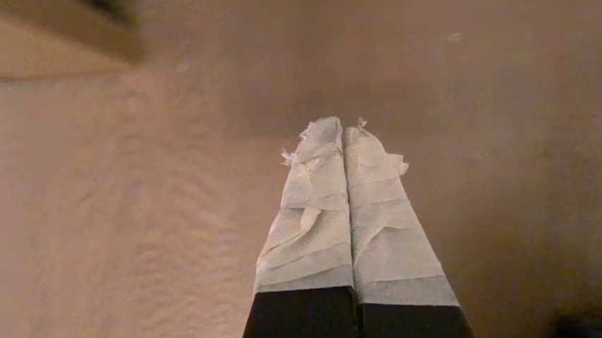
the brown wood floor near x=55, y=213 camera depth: 0.590 m.
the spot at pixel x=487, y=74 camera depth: 0.591 m.
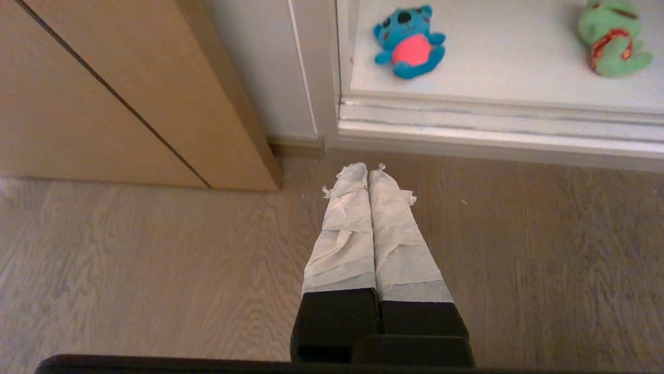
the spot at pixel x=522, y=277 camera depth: 0.661 m.
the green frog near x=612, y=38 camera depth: 0.678 m.
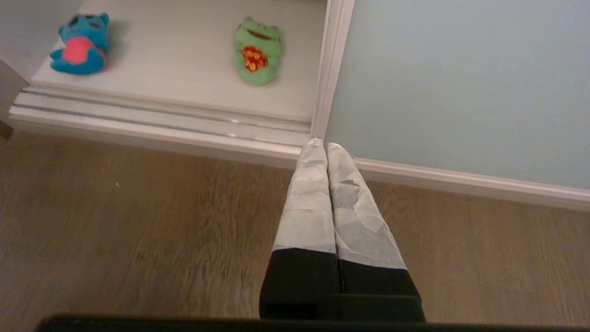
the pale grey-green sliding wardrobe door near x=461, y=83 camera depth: 0.442 m.
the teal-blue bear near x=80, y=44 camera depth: 0.702 m.
